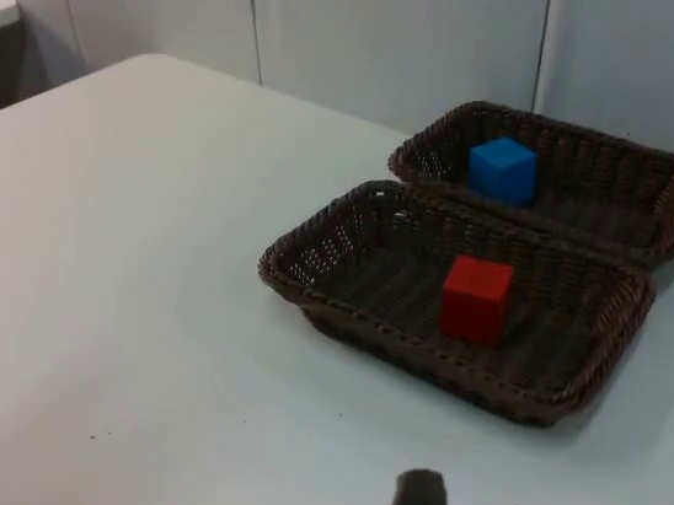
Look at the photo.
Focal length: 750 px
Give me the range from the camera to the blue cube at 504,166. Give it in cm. 73.2 cm
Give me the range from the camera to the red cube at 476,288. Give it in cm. 59.3 cm
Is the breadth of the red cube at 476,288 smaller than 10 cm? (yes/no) yes
